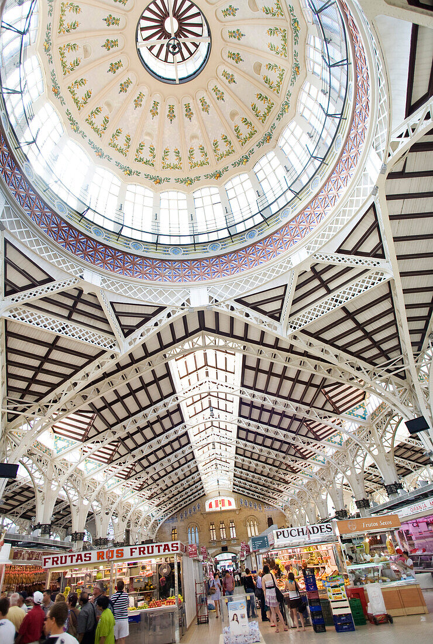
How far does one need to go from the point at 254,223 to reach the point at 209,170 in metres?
5.75

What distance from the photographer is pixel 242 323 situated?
20.4m

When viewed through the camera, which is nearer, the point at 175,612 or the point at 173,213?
the point at 175,612

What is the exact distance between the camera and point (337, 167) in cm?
1467

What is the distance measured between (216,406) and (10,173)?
2471cm

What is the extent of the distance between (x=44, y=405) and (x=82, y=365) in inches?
99.7

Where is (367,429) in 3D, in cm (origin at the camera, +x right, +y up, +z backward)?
(974, -694, -2375)

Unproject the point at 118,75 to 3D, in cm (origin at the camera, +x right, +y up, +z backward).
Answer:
(-551, 1383, -2064)

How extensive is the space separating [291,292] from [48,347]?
11.5m

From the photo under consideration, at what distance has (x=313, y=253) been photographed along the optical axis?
15227mm

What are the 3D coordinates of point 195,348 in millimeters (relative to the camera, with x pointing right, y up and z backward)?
(-1142, -1463, -20188)

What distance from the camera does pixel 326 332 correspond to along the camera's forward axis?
18.9 meters

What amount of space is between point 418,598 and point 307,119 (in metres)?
19.5

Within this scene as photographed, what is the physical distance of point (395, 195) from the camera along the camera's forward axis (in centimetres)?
1287

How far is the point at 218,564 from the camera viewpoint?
63.8 meters

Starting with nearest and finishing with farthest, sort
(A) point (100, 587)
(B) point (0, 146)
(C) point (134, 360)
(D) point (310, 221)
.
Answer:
(A) point (100, 587) < (B) point (0, 146) < (D) point (310, 221) < (C) point (134, 360)

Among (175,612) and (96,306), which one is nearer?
(175,612)

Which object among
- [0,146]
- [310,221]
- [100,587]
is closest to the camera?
[100,587]

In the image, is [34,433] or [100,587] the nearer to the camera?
[100,587]

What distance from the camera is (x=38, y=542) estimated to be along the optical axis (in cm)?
2050

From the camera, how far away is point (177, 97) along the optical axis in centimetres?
2222

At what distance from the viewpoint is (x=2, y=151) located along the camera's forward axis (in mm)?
12656

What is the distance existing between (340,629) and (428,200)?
14256 millimetres
